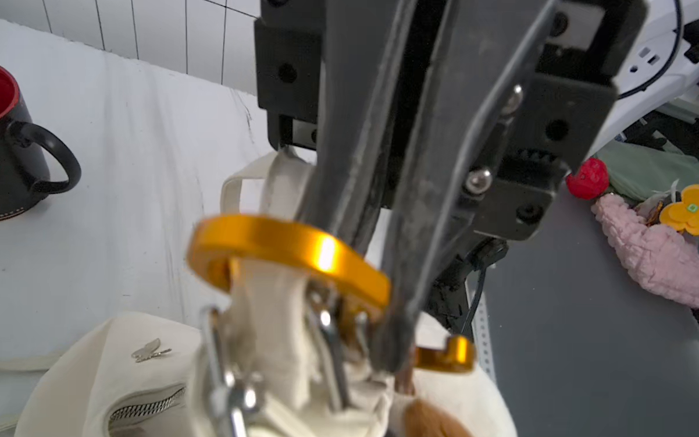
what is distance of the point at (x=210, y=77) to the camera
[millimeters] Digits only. 649
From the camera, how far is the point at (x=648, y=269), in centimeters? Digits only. 63.6
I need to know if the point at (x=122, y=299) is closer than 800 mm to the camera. Yep
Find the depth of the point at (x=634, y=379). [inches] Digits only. 20.9
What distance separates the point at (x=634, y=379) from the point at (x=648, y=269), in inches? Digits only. 7.4
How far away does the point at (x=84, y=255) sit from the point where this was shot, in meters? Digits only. 0.383
